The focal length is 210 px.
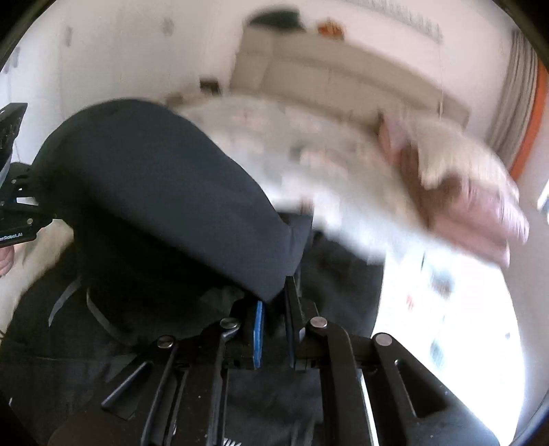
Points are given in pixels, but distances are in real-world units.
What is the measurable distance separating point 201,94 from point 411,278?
1988mm

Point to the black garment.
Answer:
(165, 206)

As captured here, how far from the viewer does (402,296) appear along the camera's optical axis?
1.057 ft

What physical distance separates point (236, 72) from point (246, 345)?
1.775 metres

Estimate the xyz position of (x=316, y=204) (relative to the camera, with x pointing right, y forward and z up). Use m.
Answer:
(0.097, 0.481, 0.055)

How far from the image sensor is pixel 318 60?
1.120 metres

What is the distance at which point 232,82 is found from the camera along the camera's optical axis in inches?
52.90

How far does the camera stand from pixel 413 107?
1.107 meters

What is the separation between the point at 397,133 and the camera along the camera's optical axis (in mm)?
925

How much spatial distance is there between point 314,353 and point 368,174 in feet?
2.569

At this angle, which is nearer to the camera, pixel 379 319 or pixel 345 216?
pixel 379 319

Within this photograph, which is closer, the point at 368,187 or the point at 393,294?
the point at 393,294

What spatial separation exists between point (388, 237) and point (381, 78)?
1.342 meters

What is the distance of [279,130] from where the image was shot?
0.833 meters

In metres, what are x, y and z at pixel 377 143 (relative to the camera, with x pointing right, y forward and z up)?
(0.676, 1.190, 0.559)

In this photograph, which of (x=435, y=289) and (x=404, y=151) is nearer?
(x=435, y=289)

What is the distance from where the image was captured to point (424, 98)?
104.1cm

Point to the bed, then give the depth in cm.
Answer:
[309, 144], 78.4 cm

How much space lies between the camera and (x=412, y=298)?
32.2cm
